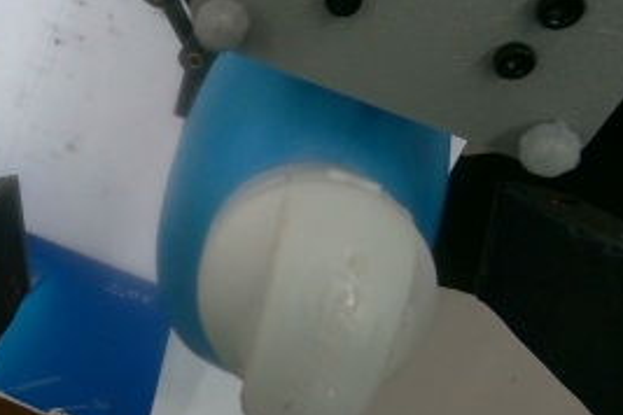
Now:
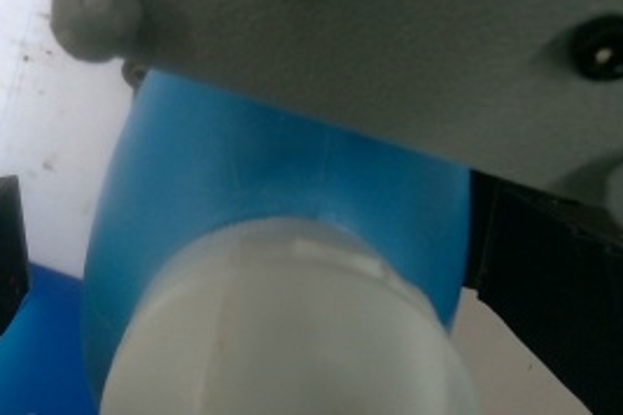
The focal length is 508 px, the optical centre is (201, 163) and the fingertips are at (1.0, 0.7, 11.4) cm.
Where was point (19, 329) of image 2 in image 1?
[37, 306]
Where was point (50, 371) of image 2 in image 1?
[71, 342]
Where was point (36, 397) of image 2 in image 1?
[59, 362]
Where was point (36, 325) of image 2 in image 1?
[53, 301]
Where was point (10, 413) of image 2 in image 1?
[37, 375]
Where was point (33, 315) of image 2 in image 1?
[50, 293]
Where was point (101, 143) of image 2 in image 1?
[125, 128]
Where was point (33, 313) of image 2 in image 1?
[50, 291]
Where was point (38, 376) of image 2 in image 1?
[61, 345]
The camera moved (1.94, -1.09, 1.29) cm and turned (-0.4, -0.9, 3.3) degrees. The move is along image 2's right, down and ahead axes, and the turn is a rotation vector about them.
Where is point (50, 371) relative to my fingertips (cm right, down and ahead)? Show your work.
In image 1: (71, 342)
Lens distortion: small
With the camera's turn undone = (71, 342) rotated by (0.4, 0.9, -3.3) degrees = (90, 344)
Disparity in x = 90 − 50 = 40 px
Pixels from centre = 90 − 201 = -111 px
Depth = (focal length × move right − pixels from centre × move ahead) ÷ disparity = (508 × 1.94 − (-111) × 1.29) ÷ 40 = (985.52 − (-143.19)) ÷ 40 = 1128.71 ÷ 40 = 28.2 cm
Right of the camera = (x − centre x) × depth ÷ focal length = (50 − 201) × 28.2 ÷ 508 = -8.4 cm
Down from the camera = (y − centre y) × depth ÷ focal length = (371 − 163) × 28.2 ÷ 508 = 11.5 cm
Offset = (right, down, depth) − fingertips = (-8.4, 11.5, 28.2) − (1.0, 0.7, 11.4) = (-9.4, 10.8, 16.8) cm
Between the fingers? no
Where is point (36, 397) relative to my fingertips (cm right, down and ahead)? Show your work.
In image 1: (59, 362)
Lens distortion: small
With the camera's turn undone = (59, 362) rotated by (0.4, 0.9, -3.3) degrees = (79, 365)
Disparity in x = 79 − 36 = 43 px
Pixels from centre = 79 − 201 = -122 px
Depth = (focal length × move right − pixels from centre × move ahead) ÷ disparity = (508 × 1.94 − (-122) × 1.29) ÷ 43 = (985.52 − (-157.38)) ÷ 43 = 1142.9 ÷ 43 = 26.6 cm
Right of the camera = (x − centre x) × depth ÷ focal length = (36 − 201) × 26.6 ÷ 508 = -8.6 cm
Down from the camera = (y − centre y) × depth ÷ focal length = (397 − 163) × 26.6 ÷ 508 = 12.3 cm
Offset = (right, down, depth) − fingertips = (-8.6, 12.3, 26.6) − (1.0, 0.7, 11.4) = (-9.6, 11.6, 15.2) cm
Between the fingers? no
